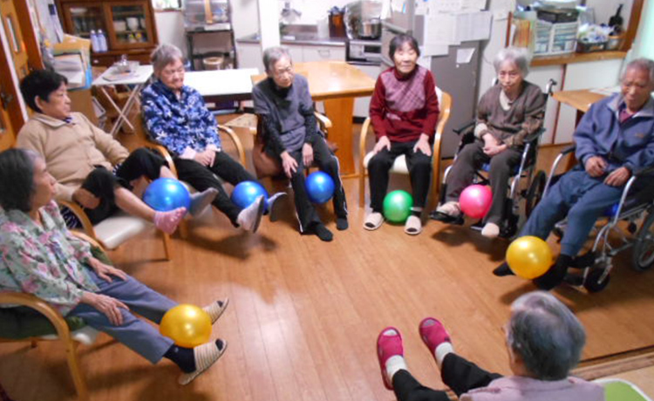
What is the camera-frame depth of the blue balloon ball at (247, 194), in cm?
306.1
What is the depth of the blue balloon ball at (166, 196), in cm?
263.7
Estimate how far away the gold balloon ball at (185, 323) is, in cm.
208.6
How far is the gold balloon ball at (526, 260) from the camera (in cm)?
245.5
